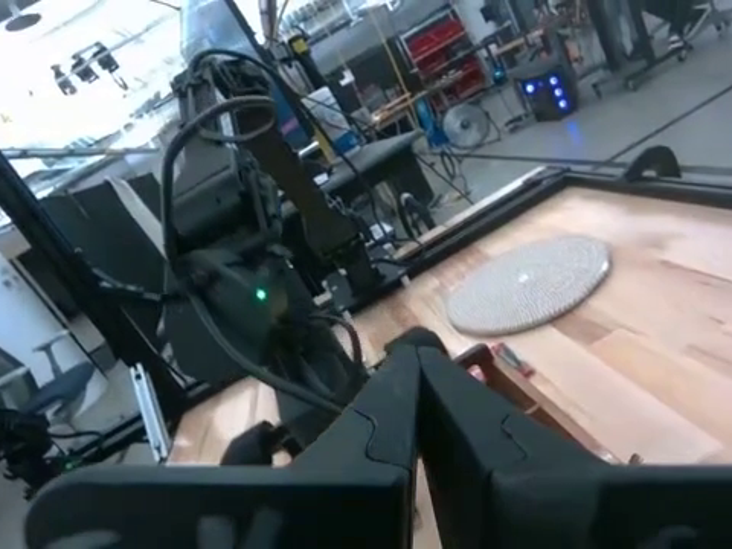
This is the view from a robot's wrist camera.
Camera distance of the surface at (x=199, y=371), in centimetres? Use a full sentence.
From the viewpoint of this photo, the surface at (x=199, y=371) is 28 centimetres away.

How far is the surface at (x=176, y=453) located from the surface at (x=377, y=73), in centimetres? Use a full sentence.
As the crow flies, the surface at (x=176, y=453) to the surface at (x=377, y=73) is 429 centimetres.

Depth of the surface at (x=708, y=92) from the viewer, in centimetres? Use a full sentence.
Seen from the camera, the surface at (x=708, y=92) lies at a depth of 327 centimetres.

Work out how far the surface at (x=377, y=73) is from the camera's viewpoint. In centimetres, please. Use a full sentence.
The surface at (x=377, y=73) is at a depth of 443 centimetres.

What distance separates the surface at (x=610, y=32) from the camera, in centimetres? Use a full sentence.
The estimated depth of the surface at (x=610, y=32) from the camera is 420 centimetres.

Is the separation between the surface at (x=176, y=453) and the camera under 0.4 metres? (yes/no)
no

